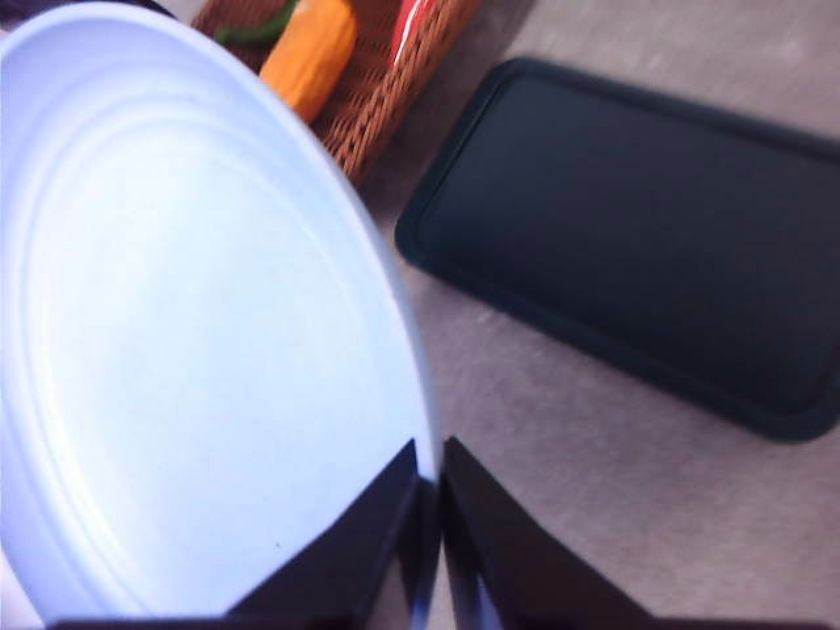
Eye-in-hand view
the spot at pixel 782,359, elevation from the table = 0.0 inches
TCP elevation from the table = 8.4 inches
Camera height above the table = 13.1 inches
